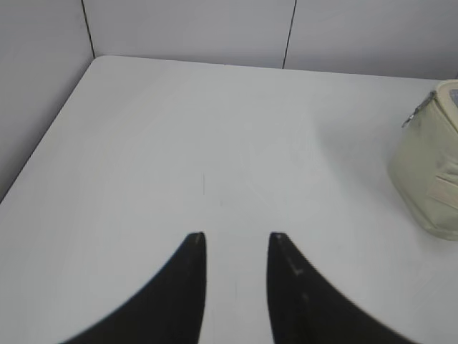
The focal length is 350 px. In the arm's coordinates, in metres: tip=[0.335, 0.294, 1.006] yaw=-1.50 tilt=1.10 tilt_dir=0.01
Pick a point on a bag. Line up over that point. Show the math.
Bag: pixel (429, 180)
Spot straight below the gripper: below the picture
Error right in the picture: about 0.247 m
Error up in the picture: about 0.203 m
Picture right, in the arm's axes = (cos(yaw), sin(yaw)) = (cos(-1.50), sin(-1.50)) = (0.071, -0.997)
Picture up, in the arm's axes = (-sin(yaw), cos(yaw)) = (0.997, 0.071)
Move = error right * picture right + error up * picture up = 0.247 * (0.071, -0.997) + 0.203 * (0.997, 0.071) = (0.220, -0.232) m
New position = tip + move = (0.335, 0.294) + (0.220, -0.232) = (0.555, 0.062) m
Distance to move = sqrt(0.220^2 + (-0.232)^2) = 0.320 m
Lined up before moving (within 0.02 m)? 0.320 >= 0.02, so no
